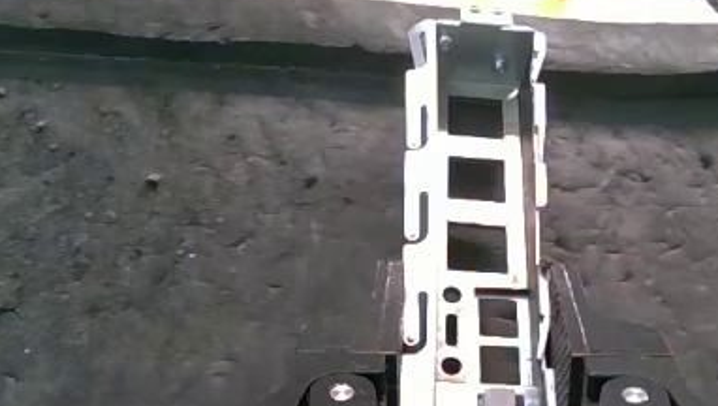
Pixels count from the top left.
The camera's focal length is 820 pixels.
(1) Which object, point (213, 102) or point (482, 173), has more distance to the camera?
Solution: point (213, 102)
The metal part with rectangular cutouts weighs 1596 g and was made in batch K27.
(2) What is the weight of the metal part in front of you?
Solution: 1596 g
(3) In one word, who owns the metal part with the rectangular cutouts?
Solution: I can't tell who owns it from the photo.
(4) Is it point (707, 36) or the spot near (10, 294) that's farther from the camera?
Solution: point (707, 36)
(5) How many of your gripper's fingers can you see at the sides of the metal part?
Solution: You can see two gripper fingers.
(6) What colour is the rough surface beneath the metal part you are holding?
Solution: Dark grey
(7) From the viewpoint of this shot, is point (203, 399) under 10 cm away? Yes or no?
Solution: no
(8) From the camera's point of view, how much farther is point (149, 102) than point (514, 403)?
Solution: 8.2 cm
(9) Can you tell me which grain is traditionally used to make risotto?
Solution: Short-grain rice, such as arborio
